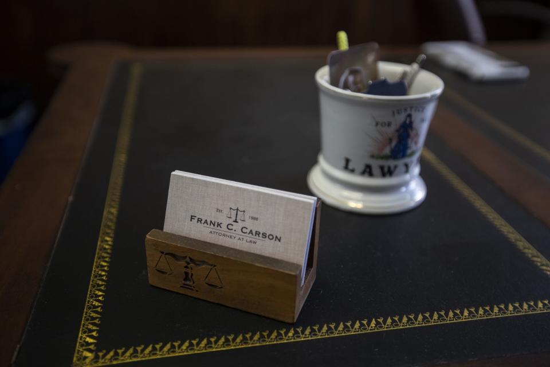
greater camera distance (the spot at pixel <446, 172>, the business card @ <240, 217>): The spot at pixel <446, 172>
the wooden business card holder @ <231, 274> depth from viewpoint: 19 inches
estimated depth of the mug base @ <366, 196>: 23 inches
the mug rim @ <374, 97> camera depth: 21 inches
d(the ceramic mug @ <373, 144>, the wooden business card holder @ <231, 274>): 6 inches
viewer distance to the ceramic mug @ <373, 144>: 22 inches
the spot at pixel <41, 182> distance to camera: 24 inches
